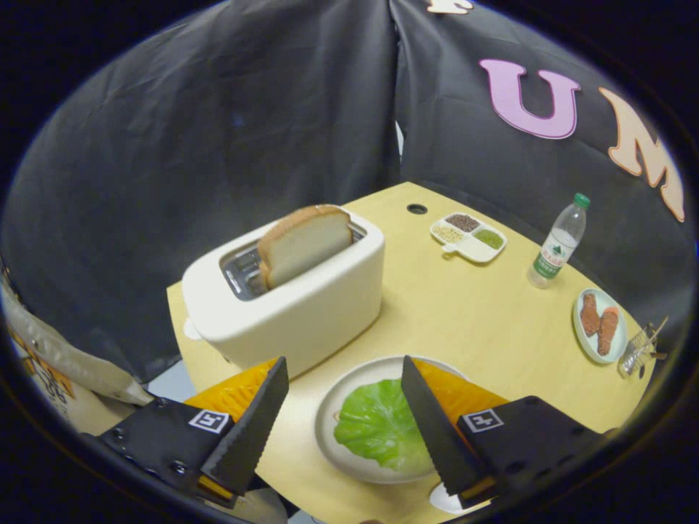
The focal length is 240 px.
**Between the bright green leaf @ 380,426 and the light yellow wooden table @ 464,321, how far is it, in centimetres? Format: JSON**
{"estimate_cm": 23}

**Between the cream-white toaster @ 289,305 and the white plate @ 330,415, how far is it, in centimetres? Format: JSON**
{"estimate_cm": 16}

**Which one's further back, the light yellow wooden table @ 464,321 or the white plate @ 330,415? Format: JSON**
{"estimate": "light yellow wooden table"}

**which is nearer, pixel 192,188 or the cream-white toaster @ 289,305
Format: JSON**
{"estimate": "cream-white toaster @ 289,305"}

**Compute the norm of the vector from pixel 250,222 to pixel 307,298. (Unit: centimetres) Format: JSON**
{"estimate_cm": 60}

